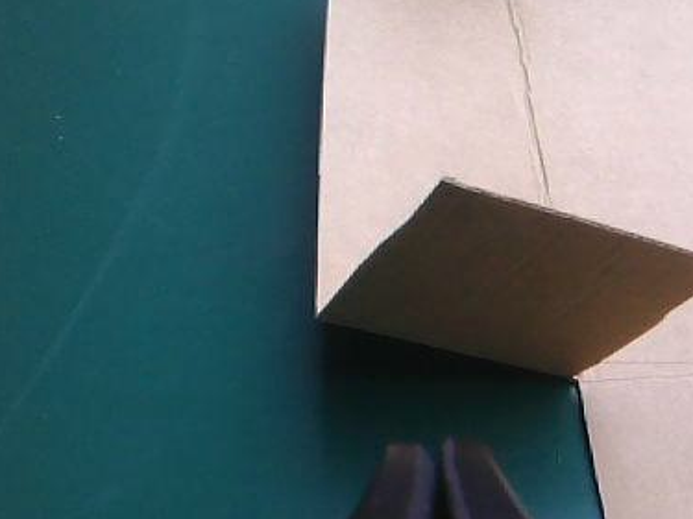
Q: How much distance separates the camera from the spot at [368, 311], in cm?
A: Approx. 29.8 centimeters.
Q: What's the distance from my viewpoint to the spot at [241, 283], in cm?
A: Approx. 34.7 centimeters.
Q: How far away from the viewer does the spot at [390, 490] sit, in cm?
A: Approx. 10.1 centimeters.
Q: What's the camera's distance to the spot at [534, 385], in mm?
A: Approx. 308 millimeters.
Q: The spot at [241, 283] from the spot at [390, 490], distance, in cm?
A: Approx. 25.1 centimeters.
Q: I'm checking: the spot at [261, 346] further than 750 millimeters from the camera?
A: No.
